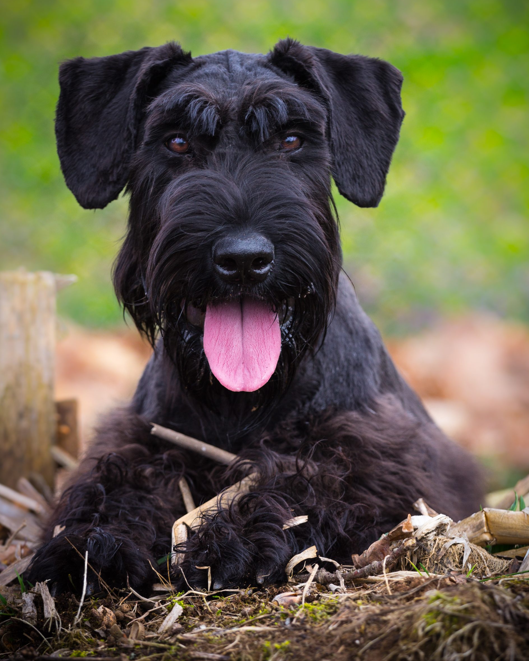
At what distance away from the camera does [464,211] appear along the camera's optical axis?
9.53 metres

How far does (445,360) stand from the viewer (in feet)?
25.7

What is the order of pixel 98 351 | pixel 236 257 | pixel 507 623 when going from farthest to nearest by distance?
pixel 98 351
pixel 236 257
pixel 507 623

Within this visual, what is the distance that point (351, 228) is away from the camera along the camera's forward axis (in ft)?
27.3

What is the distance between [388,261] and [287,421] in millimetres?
5835

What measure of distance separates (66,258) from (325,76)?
6029mm

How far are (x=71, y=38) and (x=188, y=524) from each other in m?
8.52

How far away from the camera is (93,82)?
3.07 m

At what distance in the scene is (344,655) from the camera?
1685 millimetres

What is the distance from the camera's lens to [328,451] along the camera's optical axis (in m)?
2.82

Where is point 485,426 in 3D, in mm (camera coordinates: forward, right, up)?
(7132, 2272, -984)

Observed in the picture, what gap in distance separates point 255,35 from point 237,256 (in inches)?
305

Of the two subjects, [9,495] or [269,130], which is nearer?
[269,130]

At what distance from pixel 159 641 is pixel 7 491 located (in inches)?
87.1

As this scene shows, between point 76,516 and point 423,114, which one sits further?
point 423,114

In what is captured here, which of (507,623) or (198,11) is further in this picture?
(198,11)

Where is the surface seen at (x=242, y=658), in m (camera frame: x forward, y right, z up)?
(1.75, -0.06, -0.83)

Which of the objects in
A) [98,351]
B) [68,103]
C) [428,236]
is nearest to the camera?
[68,103]

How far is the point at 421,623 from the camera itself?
5.32 ft

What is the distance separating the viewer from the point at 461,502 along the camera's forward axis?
3522 millimetres

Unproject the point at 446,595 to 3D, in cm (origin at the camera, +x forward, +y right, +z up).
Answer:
(170, 44, -65)

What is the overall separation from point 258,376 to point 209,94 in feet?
3.60

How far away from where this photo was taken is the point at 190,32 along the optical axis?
9.10 meters
